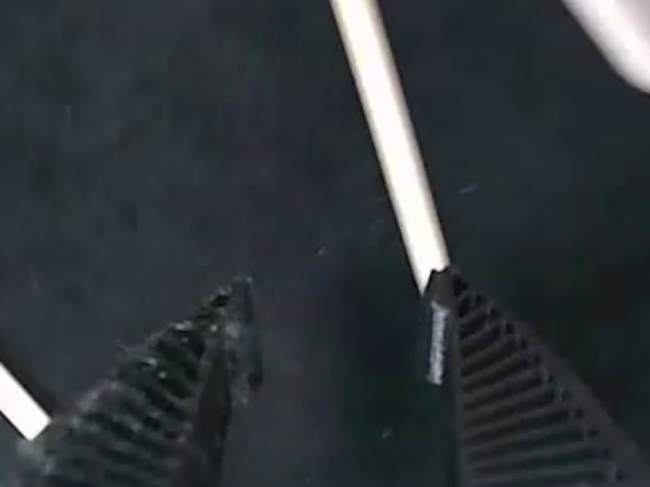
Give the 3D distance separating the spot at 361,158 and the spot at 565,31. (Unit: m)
0.051
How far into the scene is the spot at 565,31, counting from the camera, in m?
0.161
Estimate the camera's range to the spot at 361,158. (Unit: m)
0.161
